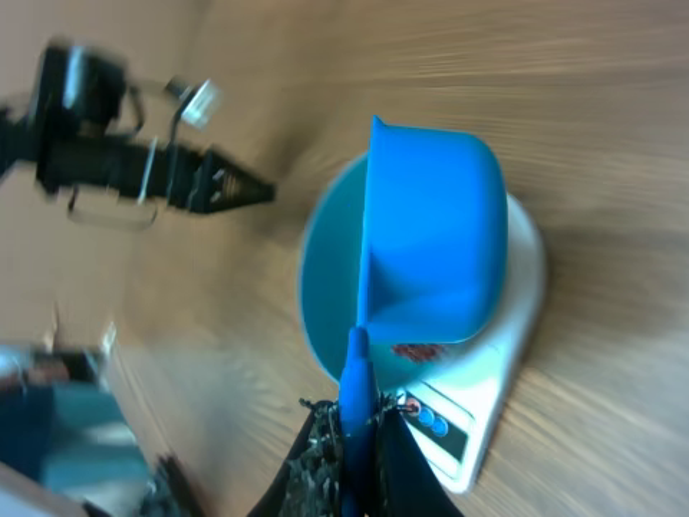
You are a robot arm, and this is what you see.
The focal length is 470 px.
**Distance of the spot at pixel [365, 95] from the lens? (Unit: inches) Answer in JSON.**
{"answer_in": 20.1}

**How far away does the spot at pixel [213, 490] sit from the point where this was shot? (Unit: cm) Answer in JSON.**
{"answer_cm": 60.8}

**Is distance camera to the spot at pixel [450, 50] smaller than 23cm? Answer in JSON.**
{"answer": false}

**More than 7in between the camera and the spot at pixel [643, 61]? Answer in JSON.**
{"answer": true}

